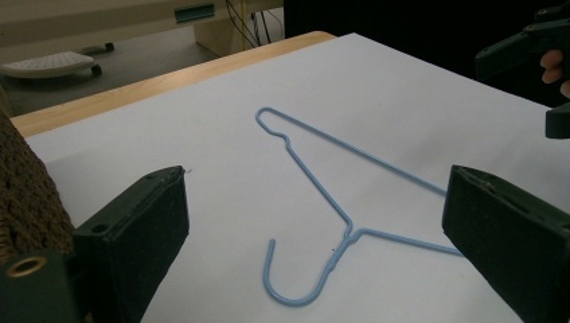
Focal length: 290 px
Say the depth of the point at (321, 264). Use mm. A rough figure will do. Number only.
247

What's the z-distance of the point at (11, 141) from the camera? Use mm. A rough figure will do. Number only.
218

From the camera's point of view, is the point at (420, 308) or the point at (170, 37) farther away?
point at (170, 37)

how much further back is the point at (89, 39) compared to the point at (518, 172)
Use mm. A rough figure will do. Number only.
842

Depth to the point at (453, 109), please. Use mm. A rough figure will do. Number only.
437

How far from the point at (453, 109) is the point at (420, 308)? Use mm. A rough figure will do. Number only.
323

